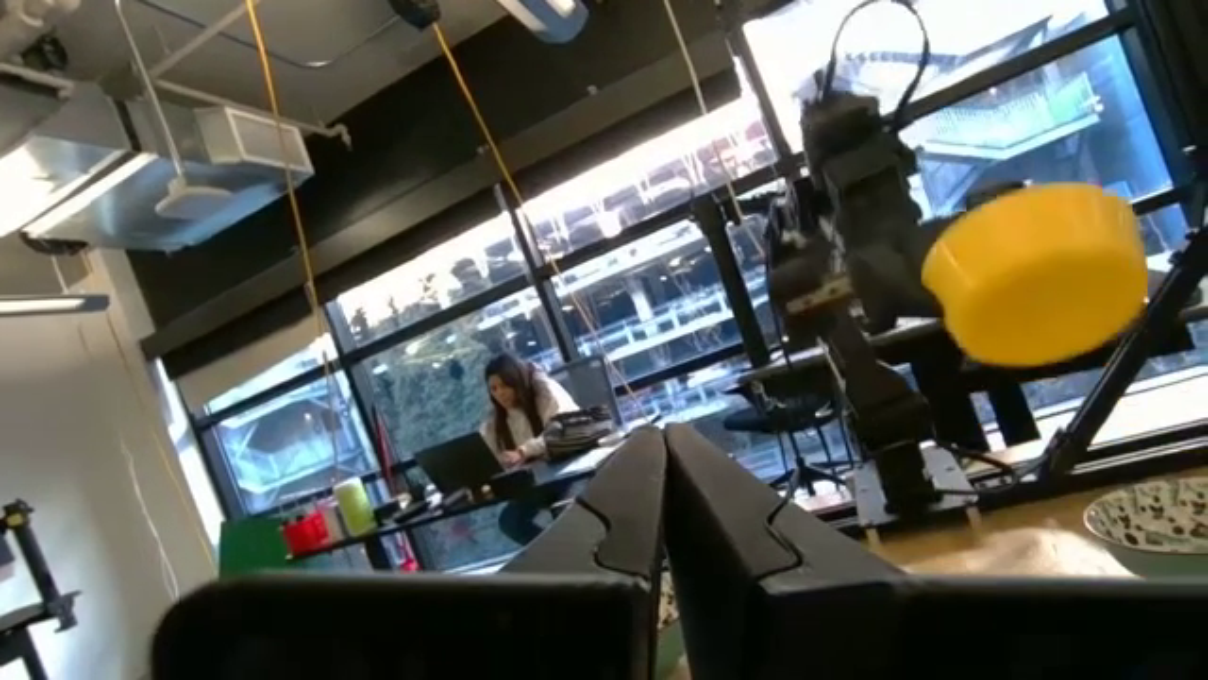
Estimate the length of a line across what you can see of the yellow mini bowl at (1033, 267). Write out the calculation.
Actual size ≈ 10.9 cm
Opposite edges: (1008, 194), (1071, 358)
Size in pixels = √((1071 - 1008)² + (358 - 194)²) = 176 px
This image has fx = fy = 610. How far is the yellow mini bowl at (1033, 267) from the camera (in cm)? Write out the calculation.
Distance from the camera = focal length · actual size / size in pixels = 610 · 10.9 / 176 = 37.8 cm
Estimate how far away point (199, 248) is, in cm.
369.4
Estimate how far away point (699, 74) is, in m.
2.917
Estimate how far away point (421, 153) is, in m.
3.312
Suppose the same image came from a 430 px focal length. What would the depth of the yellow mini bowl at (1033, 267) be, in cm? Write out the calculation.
Distance from the camera = focal length · actual size / size in pixels = 430 · 10.9 / 176 = 26.6 cm
